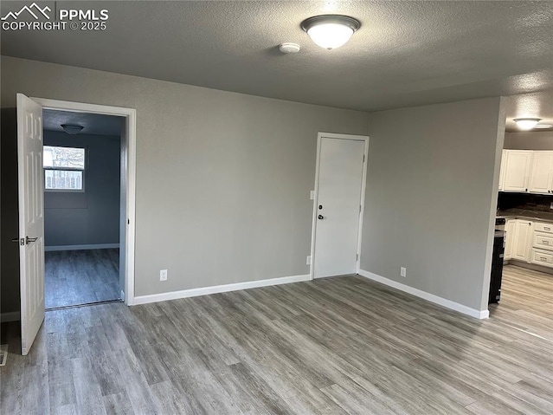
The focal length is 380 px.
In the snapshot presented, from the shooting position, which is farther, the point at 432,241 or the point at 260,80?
the point at 432,241

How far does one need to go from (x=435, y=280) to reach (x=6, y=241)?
457 centimetres

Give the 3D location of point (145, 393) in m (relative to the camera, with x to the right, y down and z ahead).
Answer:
(-0.88, 1.25, 2.56)

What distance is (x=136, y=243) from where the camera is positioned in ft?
13.3

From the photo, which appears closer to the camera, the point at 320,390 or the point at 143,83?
the point at 320,390

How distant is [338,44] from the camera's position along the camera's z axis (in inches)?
87.6

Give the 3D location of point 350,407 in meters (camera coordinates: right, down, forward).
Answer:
(0.49, 1.32, 2.52)

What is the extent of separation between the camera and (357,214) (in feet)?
18.6

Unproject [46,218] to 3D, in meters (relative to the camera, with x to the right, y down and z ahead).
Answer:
(-4.27, 0.21, 7.08)

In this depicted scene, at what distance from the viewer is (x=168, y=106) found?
4076 millimetres

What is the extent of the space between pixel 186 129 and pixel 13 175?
5.50 ft

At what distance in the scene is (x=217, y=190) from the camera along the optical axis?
14.7ft

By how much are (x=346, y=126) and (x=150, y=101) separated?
2708mm

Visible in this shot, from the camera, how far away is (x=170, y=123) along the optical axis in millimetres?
4107

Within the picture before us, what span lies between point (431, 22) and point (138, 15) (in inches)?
65.6

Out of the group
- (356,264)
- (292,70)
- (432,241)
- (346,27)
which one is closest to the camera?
(346,27)

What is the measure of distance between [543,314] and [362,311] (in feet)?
7.06

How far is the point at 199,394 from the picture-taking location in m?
2.59

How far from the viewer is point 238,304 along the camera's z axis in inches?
169

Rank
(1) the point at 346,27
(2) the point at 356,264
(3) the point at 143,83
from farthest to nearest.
1. (2) the point at 356,264
2. (3) the point at 143,83
3. (1) the point at 346,27

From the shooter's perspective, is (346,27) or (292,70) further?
(292,70)

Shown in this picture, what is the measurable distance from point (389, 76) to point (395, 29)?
116 cm

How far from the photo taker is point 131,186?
3.96m
